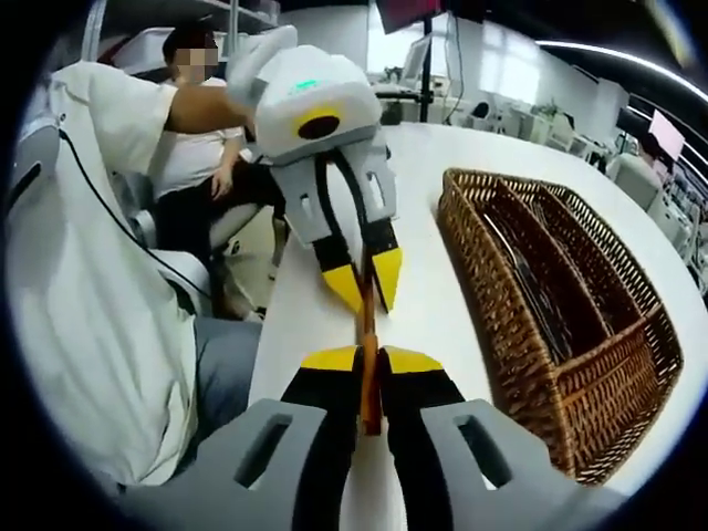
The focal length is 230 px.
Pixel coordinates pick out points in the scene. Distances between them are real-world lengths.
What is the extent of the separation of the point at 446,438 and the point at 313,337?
0.451 feet

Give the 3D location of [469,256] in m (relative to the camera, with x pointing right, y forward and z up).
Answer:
(0.102, 0.213, -0.005)

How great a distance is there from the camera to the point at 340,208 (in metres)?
0.300

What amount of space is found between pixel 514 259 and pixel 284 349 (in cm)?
24.2

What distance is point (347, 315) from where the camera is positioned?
0.184m

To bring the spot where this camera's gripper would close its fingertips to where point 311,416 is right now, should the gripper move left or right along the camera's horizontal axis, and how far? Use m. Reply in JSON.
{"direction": "left", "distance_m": 0.027}

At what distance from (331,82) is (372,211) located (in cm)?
9.9

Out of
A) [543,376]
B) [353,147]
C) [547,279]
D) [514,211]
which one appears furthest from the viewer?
[514,211]

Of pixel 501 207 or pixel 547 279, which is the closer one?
pixel 547 279

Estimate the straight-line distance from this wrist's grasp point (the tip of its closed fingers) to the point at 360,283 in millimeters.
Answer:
62

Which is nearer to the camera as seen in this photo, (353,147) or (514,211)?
(353,147)

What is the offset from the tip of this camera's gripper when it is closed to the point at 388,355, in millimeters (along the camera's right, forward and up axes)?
(0, -29, 8)

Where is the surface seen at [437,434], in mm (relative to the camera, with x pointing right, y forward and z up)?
(20, 48, -50)

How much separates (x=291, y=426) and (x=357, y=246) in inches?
8.00

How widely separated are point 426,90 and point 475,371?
3.398 ft

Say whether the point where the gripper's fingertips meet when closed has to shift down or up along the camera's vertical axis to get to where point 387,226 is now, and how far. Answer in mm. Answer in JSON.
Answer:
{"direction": "up", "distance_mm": 73}

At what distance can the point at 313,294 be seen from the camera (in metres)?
0.199

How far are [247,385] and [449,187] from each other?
15.31 inches

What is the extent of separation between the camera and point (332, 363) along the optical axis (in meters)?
0.092

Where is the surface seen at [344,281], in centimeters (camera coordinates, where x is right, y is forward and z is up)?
(-1.5, 17.1, -2.2)

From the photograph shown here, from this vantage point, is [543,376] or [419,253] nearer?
[543,376]

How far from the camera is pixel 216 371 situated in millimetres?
264

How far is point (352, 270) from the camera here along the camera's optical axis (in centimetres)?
16.9

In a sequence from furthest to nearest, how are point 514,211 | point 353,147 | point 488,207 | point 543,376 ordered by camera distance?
point 488,207, point 514,211, point 353,147, point 543,376

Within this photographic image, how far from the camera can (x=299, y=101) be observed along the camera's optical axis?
0.244 ft

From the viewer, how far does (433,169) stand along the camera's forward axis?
0.412m

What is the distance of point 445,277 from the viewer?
8.53 inches
